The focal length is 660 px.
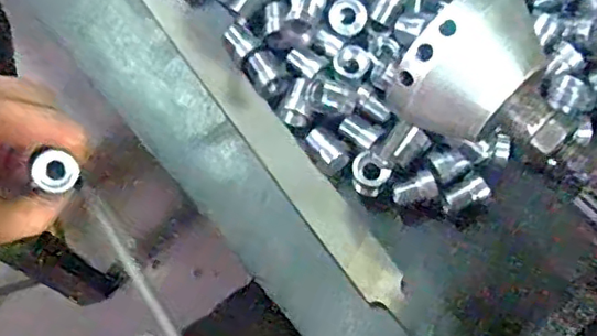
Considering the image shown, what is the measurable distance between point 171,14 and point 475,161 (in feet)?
0.671

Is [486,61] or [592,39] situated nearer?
[486,61]

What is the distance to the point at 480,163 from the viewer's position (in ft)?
1.164

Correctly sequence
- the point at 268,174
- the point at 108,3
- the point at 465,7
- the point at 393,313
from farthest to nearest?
the point at 108,3 > the point at 268,174 > the point at 393,313 > the point at 465,7

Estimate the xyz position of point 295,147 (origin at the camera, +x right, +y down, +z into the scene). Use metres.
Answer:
(-0.001, -0.012, 0.374)

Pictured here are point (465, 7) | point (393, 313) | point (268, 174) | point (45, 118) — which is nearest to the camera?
point (465, 7)

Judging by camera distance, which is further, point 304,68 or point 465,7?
point 304,68

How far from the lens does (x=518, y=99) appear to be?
0.670 feet

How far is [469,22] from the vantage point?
19.4 cm

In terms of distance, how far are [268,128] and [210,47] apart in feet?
0.212

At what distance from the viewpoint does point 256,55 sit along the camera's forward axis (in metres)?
0.385

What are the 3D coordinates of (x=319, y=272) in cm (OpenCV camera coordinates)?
(1.2, 5.6, 35.4)

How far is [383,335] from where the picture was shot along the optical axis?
0.338 meters

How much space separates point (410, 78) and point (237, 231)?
0.630 feet

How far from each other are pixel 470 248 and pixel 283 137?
0.396 feet

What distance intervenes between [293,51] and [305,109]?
3.7 cm

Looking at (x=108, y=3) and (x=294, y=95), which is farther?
(x=108, y=3)

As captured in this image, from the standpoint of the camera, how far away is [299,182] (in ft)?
1.213

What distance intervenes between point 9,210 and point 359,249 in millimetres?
174

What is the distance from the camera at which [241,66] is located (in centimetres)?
39.0

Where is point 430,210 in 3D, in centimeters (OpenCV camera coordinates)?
(7.1, 2.3, 35.3)

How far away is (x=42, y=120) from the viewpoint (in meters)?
0.305

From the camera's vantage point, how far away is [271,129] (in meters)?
0.379
